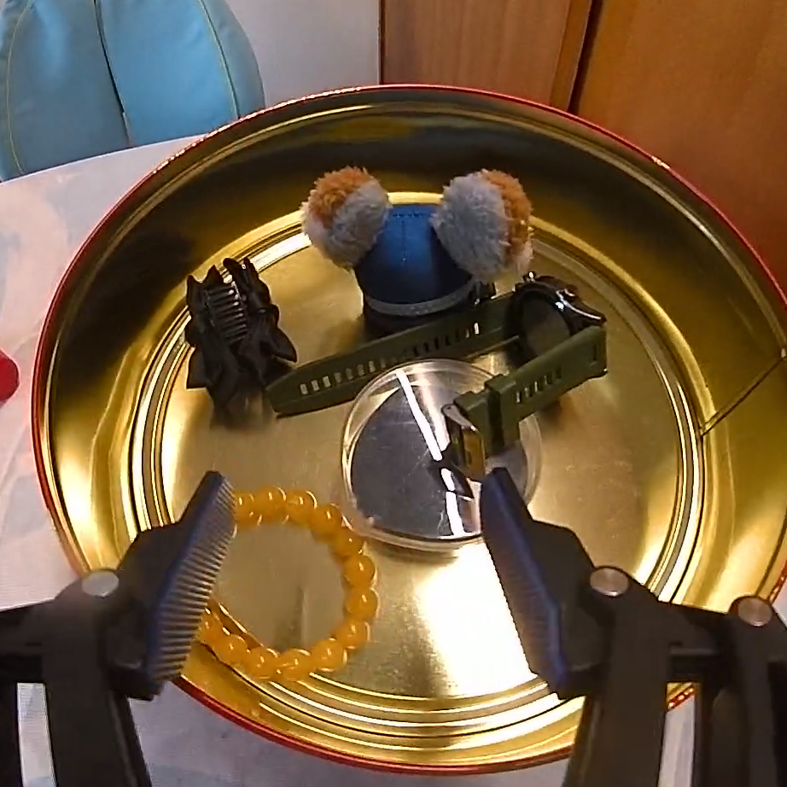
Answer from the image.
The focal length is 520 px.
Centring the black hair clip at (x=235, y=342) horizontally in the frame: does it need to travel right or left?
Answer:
right
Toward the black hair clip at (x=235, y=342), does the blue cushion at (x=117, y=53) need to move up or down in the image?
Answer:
down
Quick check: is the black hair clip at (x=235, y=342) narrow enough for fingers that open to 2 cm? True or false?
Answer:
False
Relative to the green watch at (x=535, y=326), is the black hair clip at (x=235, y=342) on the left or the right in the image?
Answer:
left
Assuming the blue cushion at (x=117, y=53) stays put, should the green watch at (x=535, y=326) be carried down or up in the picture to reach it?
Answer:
up
